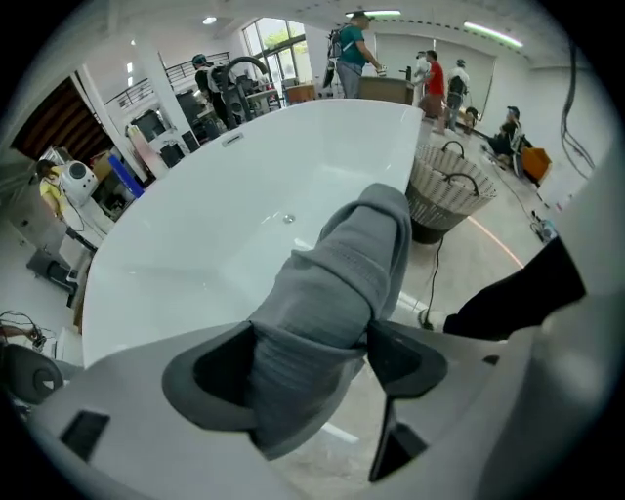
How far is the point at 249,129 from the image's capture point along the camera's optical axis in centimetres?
53.3

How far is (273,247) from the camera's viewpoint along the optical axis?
0.702m

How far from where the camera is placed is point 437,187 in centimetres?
49.6

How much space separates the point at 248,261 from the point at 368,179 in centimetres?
86.3

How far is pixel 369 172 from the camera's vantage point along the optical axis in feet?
2.825

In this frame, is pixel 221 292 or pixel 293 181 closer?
pixel 221 292

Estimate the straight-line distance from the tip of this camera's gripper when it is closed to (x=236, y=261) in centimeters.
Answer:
68.0

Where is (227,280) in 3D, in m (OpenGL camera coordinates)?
(-0.385, -0.143, -0.622)

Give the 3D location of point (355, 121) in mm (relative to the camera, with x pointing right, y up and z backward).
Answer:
(284, 804, -729)

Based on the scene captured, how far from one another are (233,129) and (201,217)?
40.2 cm

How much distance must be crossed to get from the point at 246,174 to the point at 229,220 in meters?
0.229

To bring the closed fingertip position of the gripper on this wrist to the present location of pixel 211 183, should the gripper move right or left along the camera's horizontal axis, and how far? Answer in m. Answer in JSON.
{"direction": "left", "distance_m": 0.411}

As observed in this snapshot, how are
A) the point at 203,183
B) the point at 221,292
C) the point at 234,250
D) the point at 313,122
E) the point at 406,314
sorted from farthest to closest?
the point at 406,314
the point at 313,122
the point at 234,250
the point at 221,292
the point at 203,183

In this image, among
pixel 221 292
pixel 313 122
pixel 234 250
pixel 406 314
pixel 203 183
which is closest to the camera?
pixel 203 183

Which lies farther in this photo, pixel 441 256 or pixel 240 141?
pixel 441 256

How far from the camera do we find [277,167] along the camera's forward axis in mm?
734

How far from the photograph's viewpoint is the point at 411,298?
1008mm

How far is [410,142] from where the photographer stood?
623mm

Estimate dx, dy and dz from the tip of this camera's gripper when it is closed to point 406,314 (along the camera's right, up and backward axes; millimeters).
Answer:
(732, -449, -855)

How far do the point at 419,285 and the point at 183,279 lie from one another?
152.7 centimetres

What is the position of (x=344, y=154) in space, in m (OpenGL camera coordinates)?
(0.230, 0.649, -0.891)

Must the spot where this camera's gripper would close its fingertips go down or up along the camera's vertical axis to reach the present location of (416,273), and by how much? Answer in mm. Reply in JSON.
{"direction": "down", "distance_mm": 145}

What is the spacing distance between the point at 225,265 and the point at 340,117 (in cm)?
112.1

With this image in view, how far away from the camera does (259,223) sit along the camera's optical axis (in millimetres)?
760

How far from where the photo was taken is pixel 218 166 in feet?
1.644

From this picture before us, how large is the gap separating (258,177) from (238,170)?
108 mm

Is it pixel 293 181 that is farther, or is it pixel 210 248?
pixel 293 181
